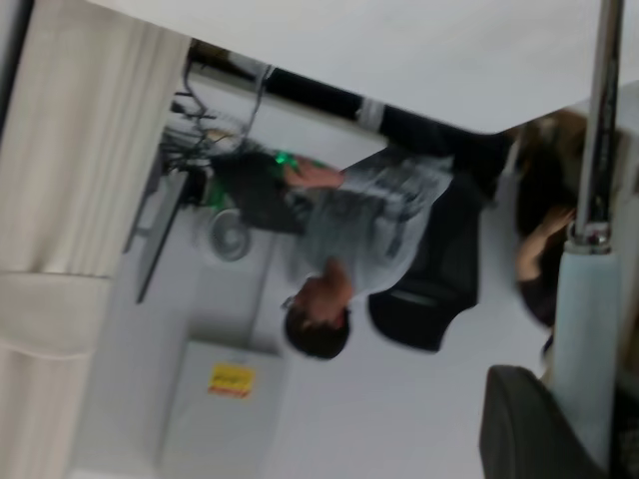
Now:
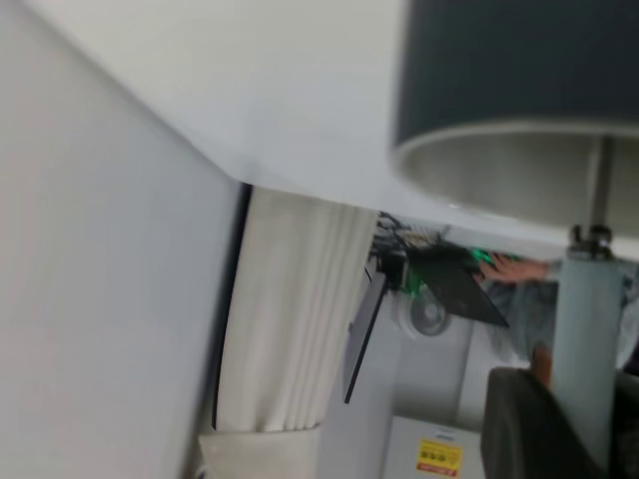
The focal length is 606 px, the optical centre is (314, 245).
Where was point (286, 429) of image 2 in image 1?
[69, 273]
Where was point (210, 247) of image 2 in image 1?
out of view
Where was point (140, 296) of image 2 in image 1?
out of view
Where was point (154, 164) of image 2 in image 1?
out of view
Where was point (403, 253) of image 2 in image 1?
[206, 164]
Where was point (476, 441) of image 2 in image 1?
[268, 364]
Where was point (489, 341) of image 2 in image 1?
[286, 269]
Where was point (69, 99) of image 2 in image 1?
out of view
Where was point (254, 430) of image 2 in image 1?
[30, 271]
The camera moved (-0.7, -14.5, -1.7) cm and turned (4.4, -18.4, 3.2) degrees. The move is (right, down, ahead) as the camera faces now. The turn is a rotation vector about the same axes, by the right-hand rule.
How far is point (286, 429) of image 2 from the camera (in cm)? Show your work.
Same point in image 1: (69, 273)
Lens distortion: small
With the camera's turn undone = (69, 273) rotated by (-4.4, 18.4, -3.2) degrees = (278, 324)
Disparity in y = 324 - 429 = -105 px
Pixels from centre = 324 - 245 = 79 px
Depth = (focal length * move down - pixels from centre * move ahead) / disparity = (606 * (-14.5) - 79 * (-1.7)) / (-105) = (-8787 - (-134.3)) / (-105) = -8652.7 / (-105) = 82.4 cm
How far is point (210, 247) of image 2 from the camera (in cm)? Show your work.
Same point in image 1: out of view, so can't triangulate
Estimated depth: about 68.9 cm
